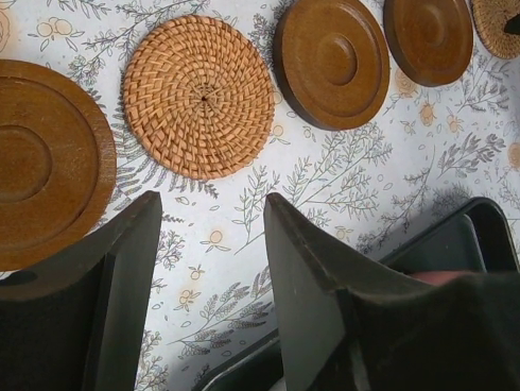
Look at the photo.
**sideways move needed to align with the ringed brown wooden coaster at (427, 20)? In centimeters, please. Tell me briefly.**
19.2 cm to the right.

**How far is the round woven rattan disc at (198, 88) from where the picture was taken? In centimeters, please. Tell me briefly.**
Somewhere near 26.9 cm.

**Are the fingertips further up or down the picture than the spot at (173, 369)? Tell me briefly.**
In the picture, the fingertips appear further up.

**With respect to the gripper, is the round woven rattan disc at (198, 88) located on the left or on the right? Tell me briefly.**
left

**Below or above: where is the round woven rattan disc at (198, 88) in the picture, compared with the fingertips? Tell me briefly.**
In the picture, the round woven rattan disc at (198, 88) is above the fingertips.

